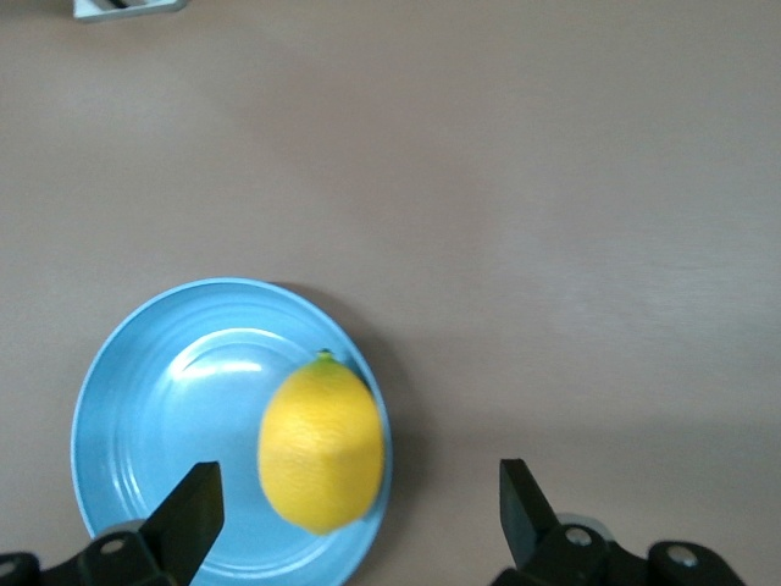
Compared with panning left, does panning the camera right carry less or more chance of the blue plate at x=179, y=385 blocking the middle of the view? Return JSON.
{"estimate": "less"}
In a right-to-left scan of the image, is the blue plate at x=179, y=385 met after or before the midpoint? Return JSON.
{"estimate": "after"}
